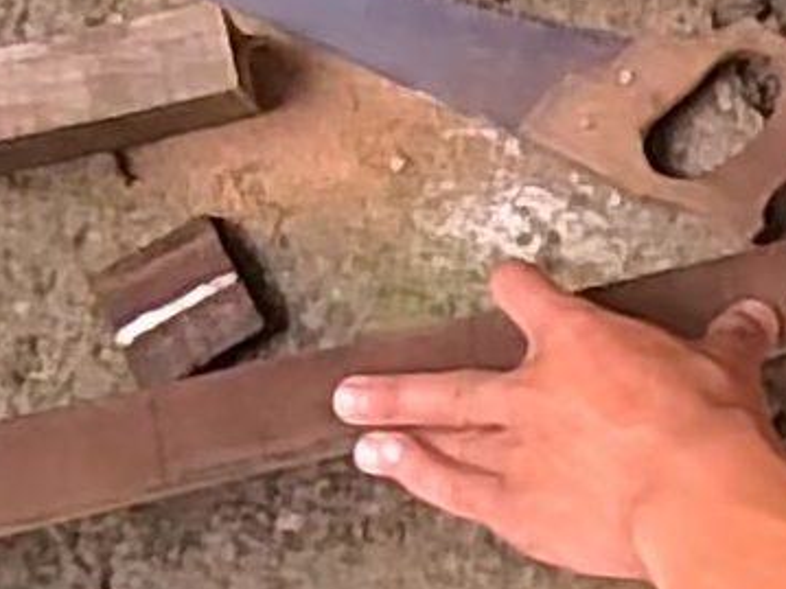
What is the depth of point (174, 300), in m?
0.666
